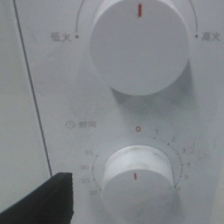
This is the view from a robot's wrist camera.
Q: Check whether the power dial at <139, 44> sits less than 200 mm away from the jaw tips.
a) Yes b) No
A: a) Yes
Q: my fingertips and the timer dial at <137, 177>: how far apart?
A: 1.3 cm
